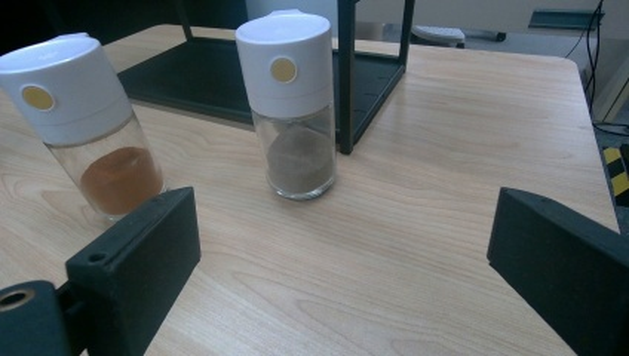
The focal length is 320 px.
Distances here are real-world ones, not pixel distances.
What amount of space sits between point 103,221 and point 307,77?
220 mm

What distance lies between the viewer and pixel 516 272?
0.086m

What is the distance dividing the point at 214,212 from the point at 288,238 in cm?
7.3

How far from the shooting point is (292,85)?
0.200 metres

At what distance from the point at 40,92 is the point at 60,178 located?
18.8 centimetres

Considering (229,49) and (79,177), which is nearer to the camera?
(79,177)

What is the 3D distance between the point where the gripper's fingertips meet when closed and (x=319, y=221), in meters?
0.149

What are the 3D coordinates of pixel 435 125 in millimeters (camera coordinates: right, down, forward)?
(134, -59, 354)

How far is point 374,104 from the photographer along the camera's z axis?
37.2 centimetres

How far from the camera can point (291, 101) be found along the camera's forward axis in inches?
8.20

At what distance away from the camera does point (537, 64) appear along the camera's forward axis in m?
0.458

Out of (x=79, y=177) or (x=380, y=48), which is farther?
(x=380, y=48)

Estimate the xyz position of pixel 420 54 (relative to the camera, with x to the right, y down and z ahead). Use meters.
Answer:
(0.172, -0.201, 0.514)

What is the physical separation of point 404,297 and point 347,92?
164 mm

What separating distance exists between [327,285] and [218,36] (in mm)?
614

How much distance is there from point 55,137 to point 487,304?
290 millimetres

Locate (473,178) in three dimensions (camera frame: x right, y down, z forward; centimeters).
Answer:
(14.2, 0.0, 28.4)

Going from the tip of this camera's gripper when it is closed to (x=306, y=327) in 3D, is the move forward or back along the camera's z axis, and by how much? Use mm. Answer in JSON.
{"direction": "forward", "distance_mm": 84}

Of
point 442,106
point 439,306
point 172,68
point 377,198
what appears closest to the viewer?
point 439,306

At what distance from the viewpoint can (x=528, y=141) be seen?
320 mm

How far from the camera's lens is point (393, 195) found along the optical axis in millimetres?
277

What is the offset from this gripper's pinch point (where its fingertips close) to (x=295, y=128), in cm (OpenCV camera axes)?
(-2.1, -4.4, 11.1)

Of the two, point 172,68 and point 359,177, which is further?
point 172,68

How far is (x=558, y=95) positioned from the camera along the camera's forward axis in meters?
0.385

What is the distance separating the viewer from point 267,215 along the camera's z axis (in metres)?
0.269

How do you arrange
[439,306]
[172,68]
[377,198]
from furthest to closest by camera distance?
[172,68] > [377,198] > [439,306]

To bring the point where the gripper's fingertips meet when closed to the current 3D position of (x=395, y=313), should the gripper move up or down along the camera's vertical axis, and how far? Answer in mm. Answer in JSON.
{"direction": "down", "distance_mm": 74}
